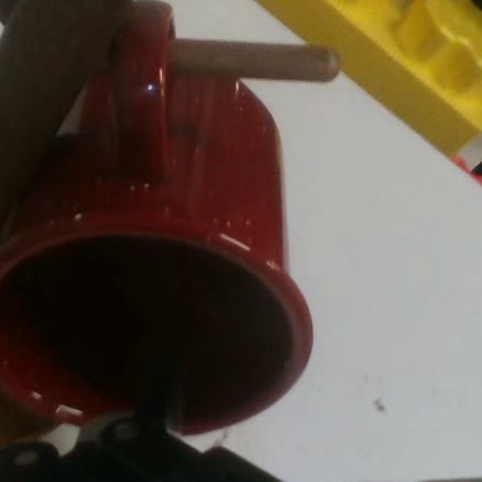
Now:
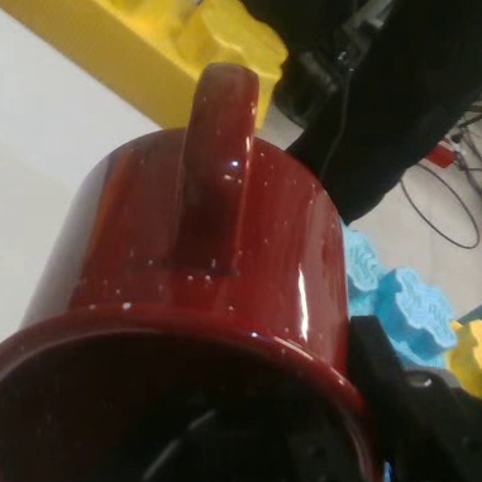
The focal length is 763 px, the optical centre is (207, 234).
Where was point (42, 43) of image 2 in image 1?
[293, 36]
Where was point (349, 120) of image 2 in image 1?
out of view
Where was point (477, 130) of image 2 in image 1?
out of view
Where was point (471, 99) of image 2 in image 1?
out of view
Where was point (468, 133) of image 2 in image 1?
out of view
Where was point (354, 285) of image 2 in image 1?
out of view
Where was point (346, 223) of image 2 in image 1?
out of view
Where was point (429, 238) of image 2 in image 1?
out of view
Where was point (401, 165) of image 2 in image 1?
out of view
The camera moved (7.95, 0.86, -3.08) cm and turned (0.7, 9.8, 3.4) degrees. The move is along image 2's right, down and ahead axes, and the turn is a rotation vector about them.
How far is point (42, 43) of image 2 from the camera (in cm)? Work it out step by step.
Match in image 1: (293, 36)
Lens distortion: small
Without the rotation = (293, 36) rotated by (-0.7, -9.8, -3.4) degrees = (151, 46)
Shift in x = 151 − 42 = 109 px
Pixels from centre = 151 − 207 = -56 px
Depth = (focal length × move right − pixels from centre × move ahead) / shift = (763 × 7.95 − (-56) × (-3.08)) / 109 = (6065.85 − 172.48) / 109 = 5893.37 / 109 = 54.1 cm
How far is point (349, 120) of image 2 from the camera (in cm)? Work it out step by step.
Match in image 1: out of view, so can't triangulate
Depth by eye ≈ 101.5 cm
